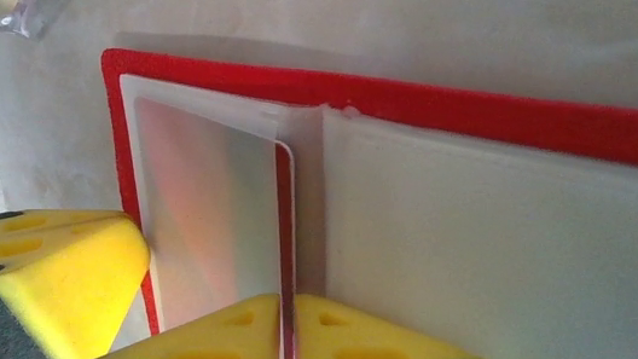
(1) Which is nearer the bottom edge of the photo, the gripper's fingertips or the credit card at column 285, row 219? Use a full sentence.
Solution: The gripper's fingertips are nearer the bottom of the photo than the credit card at column 285, row 219.
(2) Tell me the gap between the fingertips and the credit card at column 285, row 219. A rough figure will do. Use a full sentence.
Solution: The credit card at column 285, row 219 sits 2 cm from the gripper's fingertips.
